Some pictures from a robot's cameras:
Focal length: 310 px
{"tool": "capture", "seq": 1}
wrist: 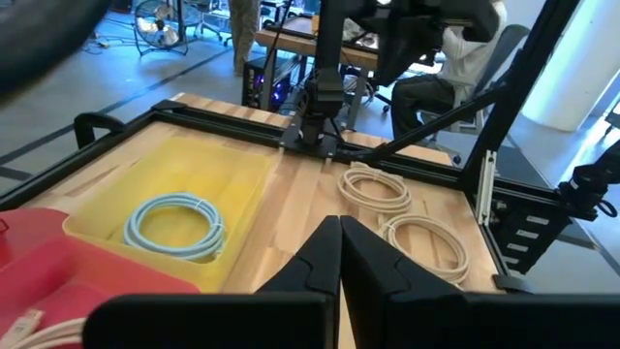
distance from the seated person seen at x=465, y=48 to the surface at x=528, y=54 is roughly one hundred sixty-five centimetres
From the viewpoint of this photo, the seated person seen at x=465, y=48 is one hundred ninety-six centimetres away.
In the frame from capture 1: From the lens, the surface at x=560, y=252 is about two hundred centimetres away.
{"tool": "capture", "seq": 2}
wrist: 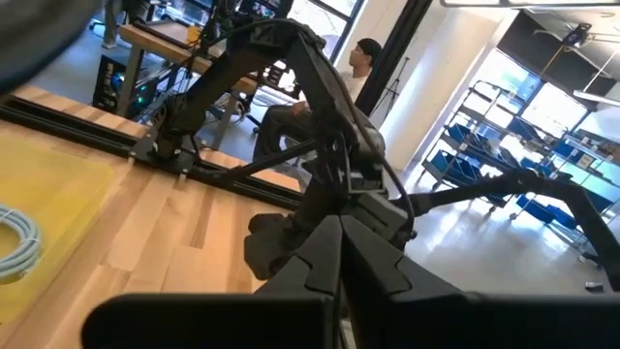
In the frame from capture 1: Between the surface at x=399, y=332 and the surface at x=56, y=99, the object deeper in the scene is the surface at x=56, y=99.
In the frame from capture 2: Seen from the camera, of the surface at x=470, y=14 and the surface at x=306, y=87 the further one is the surface at x=470, y=14.
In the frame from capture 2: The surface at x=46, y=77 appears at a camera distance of two hundred fifty-nine centimetres.
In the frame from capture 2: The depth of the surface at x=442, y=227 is three hundred seventy-one centimetres.
